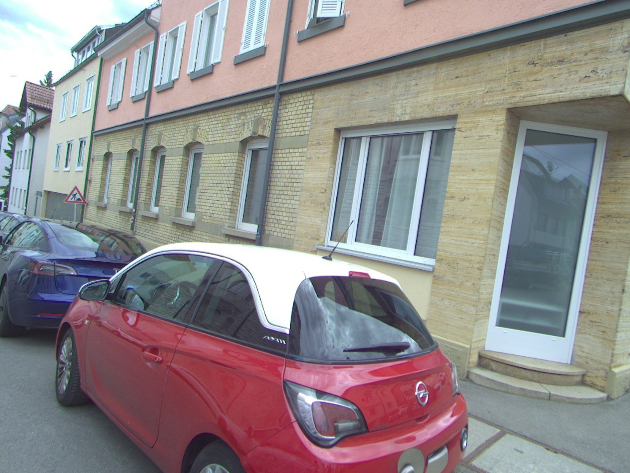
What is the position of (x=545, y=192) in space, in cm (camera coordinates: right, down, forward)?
(294, -54, 485)

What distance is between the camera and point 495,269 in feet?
15.8

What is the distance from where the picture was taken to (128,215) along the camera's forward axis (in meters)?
13.8

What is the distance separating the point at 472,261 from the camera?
4705mm

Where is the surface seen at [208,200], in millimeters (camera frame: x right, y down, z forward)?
(-2609, -844, 9725)

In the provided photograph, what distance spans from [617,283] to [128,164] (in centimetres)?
1462

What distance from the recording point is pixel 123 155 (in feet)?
47.9

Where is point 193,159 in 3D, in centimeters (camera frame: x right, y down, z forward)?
(-338, -206, 1109)

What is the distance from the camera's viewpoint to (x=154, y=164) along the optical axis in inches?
503

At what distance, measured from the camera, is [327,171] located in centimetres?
673

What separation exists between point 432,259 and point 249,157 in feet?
16.8

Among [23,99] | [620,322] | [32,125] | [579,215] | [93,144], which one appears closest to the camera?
[620,322]

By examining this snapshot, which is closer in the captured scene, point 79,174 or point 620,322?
point 620,322

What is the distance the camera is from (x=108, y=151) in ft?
52.2

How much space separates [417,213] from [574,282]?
2.16 metres

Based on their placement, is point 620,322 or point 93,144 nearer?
point 620,322

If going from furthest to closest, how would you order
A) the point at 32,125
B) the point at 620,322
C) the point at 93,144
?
the point at 32,125
the point at 93,144
the point at 620,322

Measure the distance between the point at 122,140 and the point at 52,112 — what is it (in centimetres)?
1435

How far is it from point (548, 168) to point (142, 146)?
11952 millimetres

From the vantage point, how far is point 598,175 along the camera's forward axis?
4777 mm

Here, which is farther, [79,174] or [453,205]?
[79,174]

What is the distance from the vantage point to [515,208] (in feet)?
15.9

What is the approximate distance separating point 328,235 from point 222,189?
3.54 m
